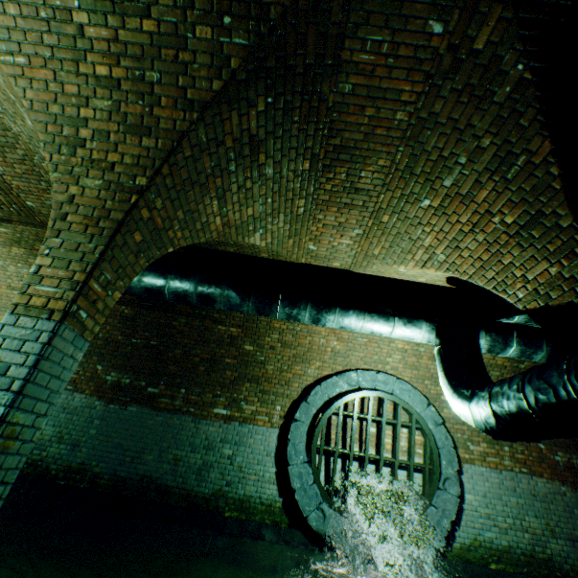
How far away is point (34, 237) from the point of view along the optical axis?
19.6 feet

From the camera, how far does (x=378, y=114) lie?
320cm

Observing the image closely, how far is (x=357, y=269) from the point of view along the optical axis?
5.49 metres

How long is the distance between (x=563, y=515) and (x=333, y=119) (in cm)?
858

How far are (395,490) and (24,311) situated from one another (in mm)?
6687

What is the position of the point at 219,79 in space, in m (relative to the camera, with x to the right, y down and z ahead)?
(-0.62, -1.88, 2.71)

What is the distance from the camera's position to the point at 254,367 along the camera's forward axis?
23.4 feet

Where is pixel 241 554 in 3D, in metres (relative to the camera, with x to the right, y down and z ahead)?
(-0.82, 4.48, 5.20)

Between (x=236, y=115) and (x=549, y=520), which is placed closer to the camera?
(x=236, y=115)

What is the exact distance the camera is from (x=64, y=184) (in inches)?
113

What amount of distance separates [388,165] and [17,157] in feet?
17.3

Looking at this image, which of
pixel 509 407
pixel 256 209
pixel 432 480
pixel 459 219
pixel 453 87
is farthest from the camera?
pixel 432 480

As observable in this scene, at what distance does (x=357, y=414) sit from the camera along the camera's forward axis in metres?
6.45

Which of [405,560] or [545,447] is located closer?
[405,560]

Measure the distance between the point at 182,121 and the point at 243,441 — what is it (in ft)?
19.9

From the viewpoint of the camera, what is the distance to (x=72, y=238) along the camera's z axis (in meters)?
2.74

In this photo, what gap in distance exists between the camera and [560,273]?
3.04 metres

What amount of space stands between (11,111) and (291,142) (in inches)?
137

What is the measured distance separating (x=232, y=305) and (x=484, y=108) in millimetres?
4254

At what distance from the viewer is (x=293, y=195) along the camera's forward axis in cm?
418

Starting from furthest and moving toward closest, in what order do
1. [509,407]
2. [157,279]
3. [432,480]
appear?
[432,480] → [157,279] → [509,407]

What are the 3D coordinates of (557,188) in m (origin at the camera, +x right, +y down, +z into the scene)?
(2.42, -0.91, 2.82)

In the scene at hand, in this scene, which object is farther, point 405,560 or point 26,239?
point 26,239
